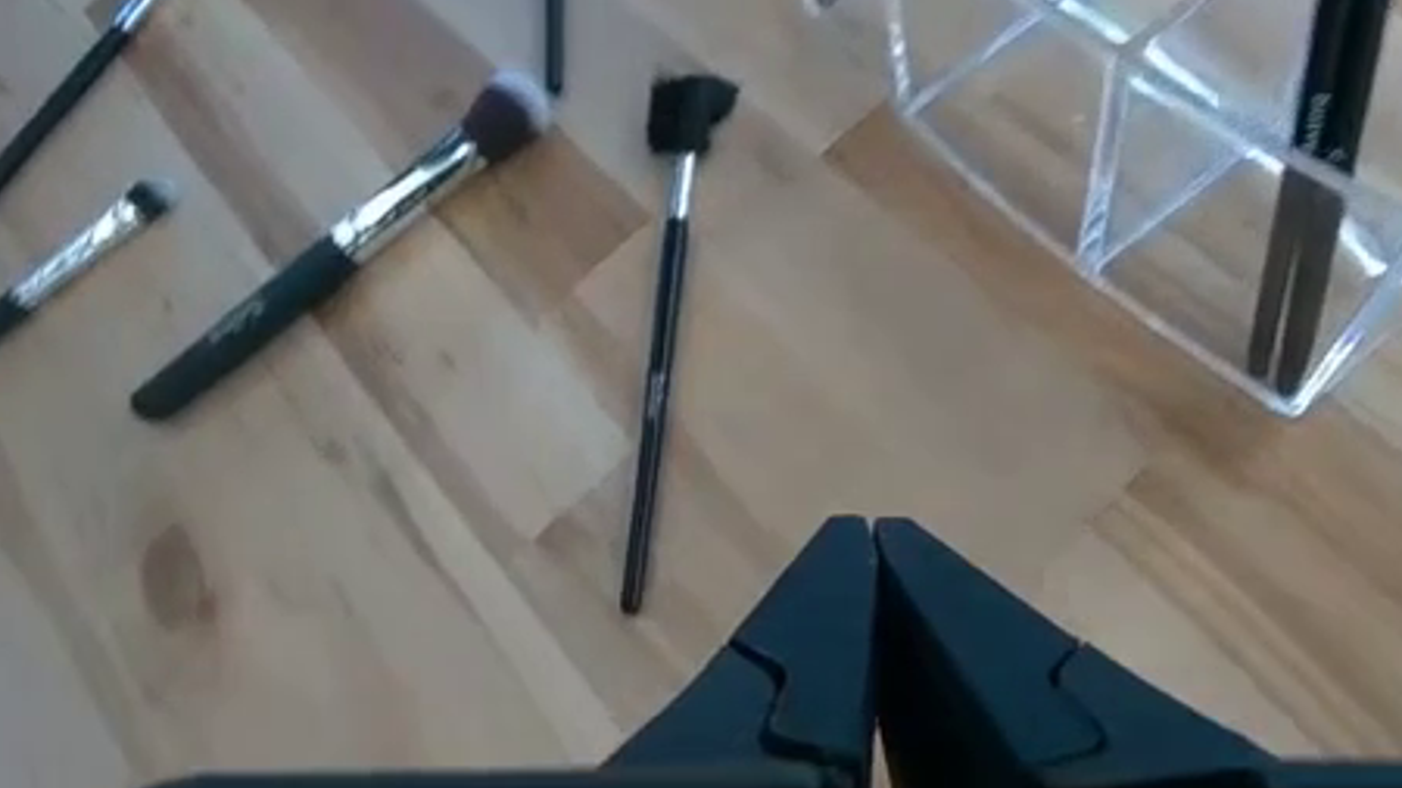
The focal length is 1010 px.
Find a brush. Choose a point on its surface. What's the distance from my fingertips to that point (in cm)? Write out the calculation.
Where the fingertips would meet: pixel (883, 553), depth ~ 10.9 cm
Brush: pixel (503, 126), depth ~ 29.3 cm
Ahead = object depth - fingertip depth = 29.3 - 10.9 = 18.4 cm
Right of the fingertips ~ -9.3 cm
Down from the fingertips ~ -9.3 cm
Distance = sqrt(ahead**2 + right**2 + down**2) = sqrt(18.4**2 + (-9.3)**2 + (-9.3)**2) = 22.6 cm
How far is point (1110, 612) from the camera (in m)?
0.214
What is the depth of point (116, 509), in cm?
26.6
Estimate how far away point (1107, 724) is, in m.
0.063
